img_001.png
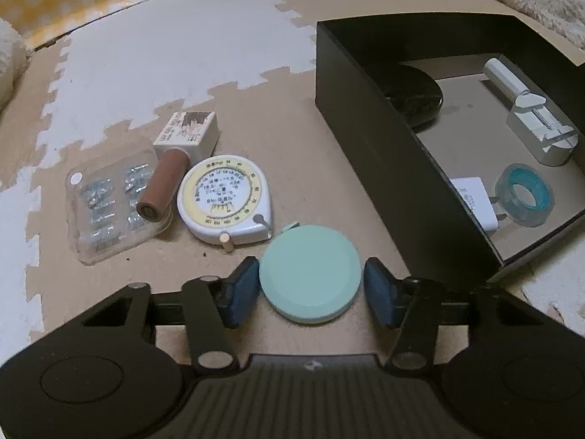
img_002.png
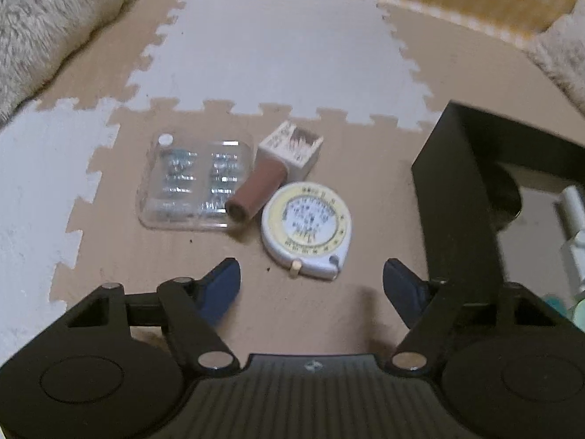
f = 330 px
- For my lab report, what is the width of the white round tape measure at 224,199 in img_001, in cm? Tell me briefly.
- Somewhere near 5.0 cm.
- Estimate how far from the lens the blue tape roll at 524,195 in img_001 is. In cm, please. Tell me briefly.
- Close to 19.2 cm.
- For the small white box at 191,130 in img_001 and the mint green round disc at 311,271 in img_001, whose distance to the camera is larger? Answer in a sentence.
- The small white box sits farther back.
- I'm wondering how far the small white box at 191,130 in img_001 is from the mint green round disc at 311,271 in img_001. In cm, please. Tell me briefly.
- approx 11.3 cm
